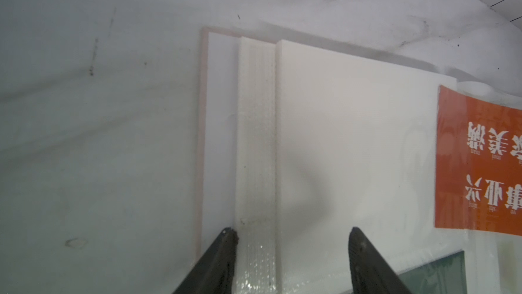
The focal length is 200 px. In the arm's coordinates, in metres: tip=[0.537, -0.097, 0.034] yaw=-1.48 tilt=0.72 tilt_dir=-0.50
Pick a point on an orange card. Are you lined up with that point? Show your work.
Orange card: at (498, 144)
Going straight down, the gripper lands at: (280, 230)
Offset right in the picture ~ 0.189 m
Offset up in the picture ~ 0.041 m
Picture right, in the arm's axes = (cos(yaw), sin(yaw)) = (cos(-1.48), sin(-1.48)) = (0.091, -0.996)
Picture up, in the arm's axes = (-sin(yaw), cos(yaw)) = (0.996, 0.091)
Move = offset right * picture right + offset up * picture up = 0.189 * (0.091, -0.996) + 0.041 * (0.996, 0.091) = (0.058, -0.185) m
New position = tip + move = (0.537, -0.097) + (0.058, -0.185) = (0.595, -0.282) m
Length of the move = sqrt(0.058**2 + (-0.185)**2) = 0.194 m
Lined up (within 0.02 m)? 0.194 >= 0.02, so no
